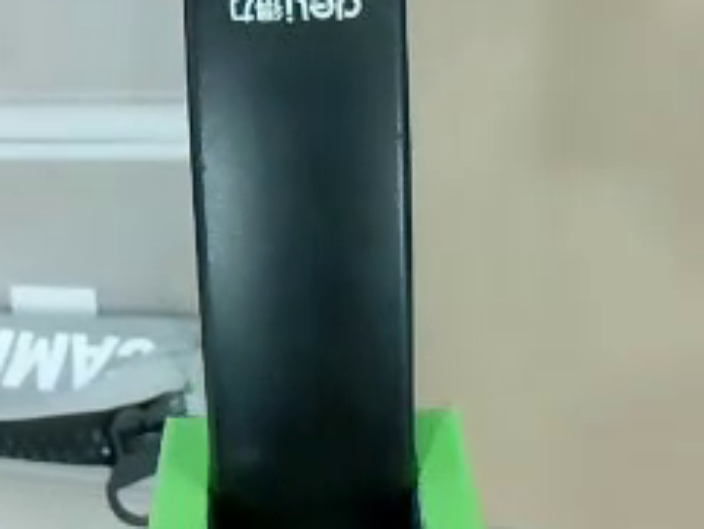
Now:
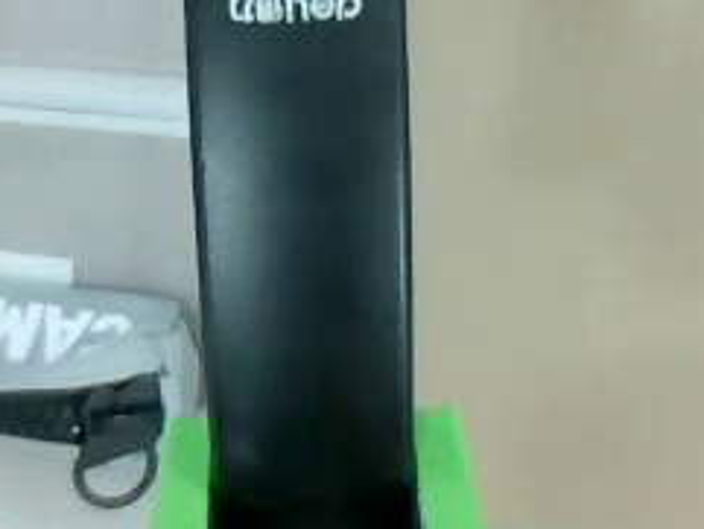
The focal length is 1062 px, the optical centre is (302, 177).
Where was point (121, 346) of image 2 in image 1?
[145, 367]
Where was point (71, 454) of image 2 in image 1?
[103, 476]
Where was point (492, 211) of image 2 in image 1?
[501, 209]
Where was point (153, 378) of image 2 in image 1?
[178, 396]
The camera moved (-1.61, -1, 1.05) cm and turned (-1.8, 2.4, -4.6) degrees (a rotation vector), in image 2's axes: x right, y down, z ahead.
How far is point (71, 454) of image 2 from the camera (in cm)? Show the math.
Match in image 1: (103, 476)
Lens distortion: too large to triangulate
Depth by eye: about 55.7 cm
